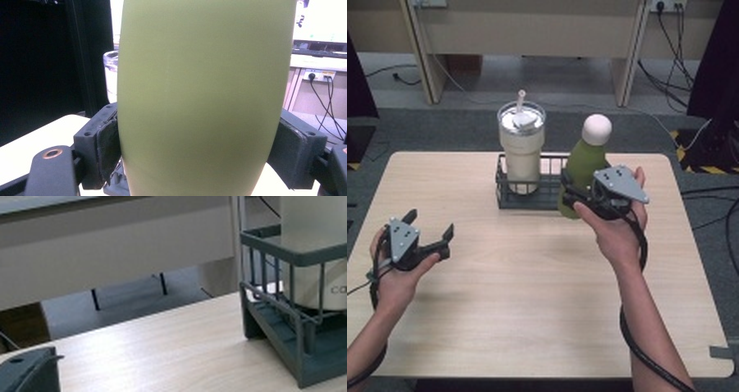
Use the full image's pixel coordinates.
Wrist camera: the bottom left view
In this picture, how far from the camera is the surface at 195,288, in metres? 2.381 m from the camera.
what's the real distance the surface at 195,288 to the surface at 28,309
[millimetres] Approximately 1015 mm.
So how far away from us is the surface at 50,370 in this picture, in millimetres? About 92 mm from the camera.
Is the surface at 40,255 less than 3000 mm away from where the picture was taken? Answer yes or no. Yes
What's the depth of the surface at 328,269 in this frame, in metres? It's about 0.272 m away.
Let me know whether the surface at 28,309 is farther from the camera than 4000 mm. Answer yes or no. No
